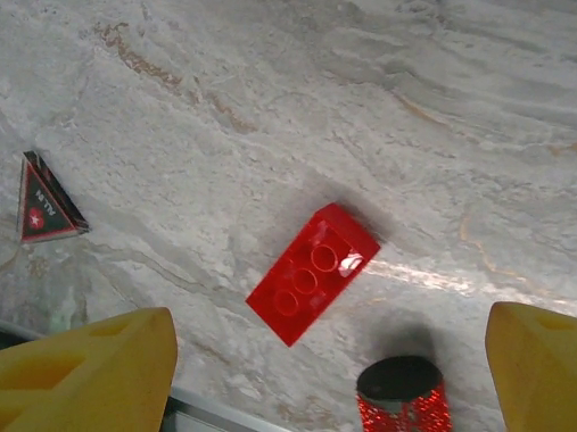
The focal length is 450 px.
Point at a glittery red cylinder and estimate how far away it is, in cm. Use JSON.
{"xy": [403, 398], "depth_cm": 17.8}
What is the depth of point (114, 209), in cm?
27.8
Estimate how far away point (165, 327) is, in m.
0.089
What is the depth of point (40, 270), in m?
0.316
